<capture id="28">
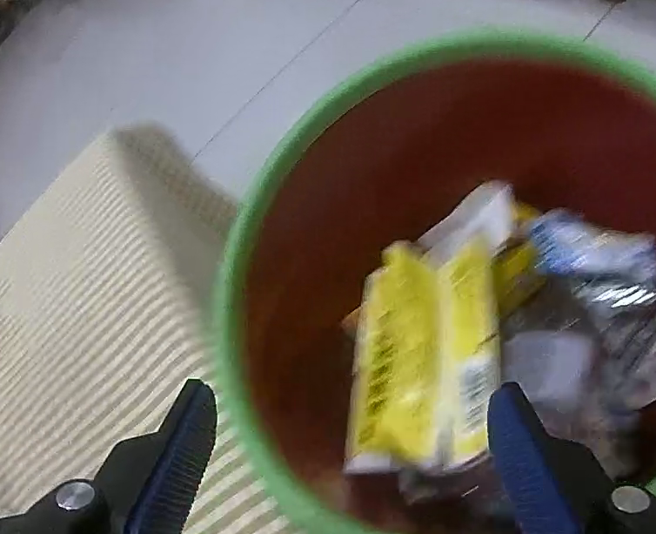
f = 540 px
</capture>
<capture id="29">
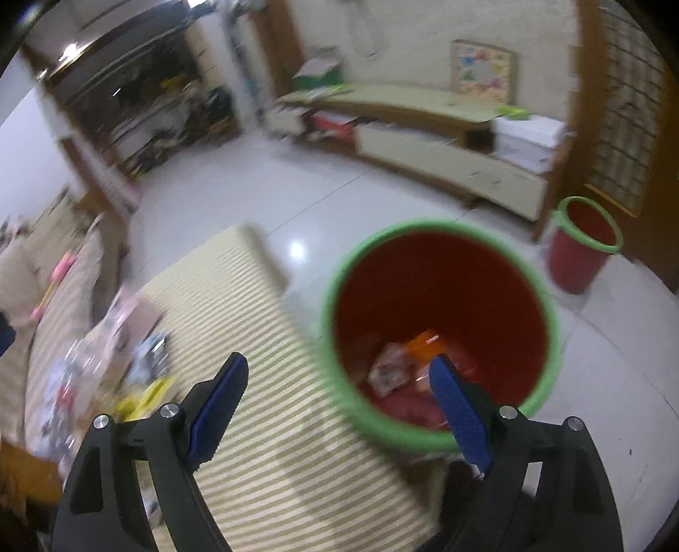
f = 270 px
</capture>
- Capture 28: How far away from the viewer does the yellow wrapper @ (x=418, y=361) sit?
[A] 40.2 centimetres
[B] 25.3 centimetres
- [B]
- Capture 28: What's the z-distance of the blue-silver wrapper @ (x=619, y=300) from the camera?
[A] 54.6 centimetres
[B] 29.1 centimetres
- [B]
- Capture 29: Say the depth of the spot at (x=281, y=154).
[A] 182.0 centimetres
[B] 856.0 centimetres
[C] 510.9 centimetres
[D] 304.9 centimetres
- [A]
